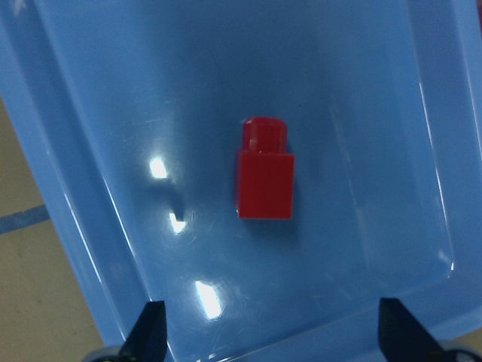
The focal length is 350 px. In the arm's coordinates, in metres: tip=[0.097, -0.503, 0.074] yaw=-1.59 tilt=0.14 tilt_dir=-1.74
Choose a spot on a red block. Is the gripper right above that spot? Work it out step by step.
Red block: pixel (265, 165)
Spot straight below the gripper: (246, 252)
Offset right in the picture ≈ 0.008 m
Offset up in the picture ≈ 0.061 m
Picture right, in the arm's axes = (cos(yaw), sin(yaw)) = (cos(-1.59), sin(-1.59)) = (-0.019, -1.000)
Picture up, in the arm's axes = (-sin(yaw), cos(yaw)) = (1.000, -0.019)
Move = offset right × picture right + offset up × picture up = 0.008 × (-0.019, -1.000) + 0.061 × (1.000, -0.019) = (0.061, -0.009) m
New position = tip + move = (0.097, -0.503) + (0.061, -0.009) = (0.158, -0.512) m
Length of the move = √(0.061² + (-0.009)²) = 0.062 m
Lined up (within 0.02 m)? 0.062 ≥ 0.02, so no
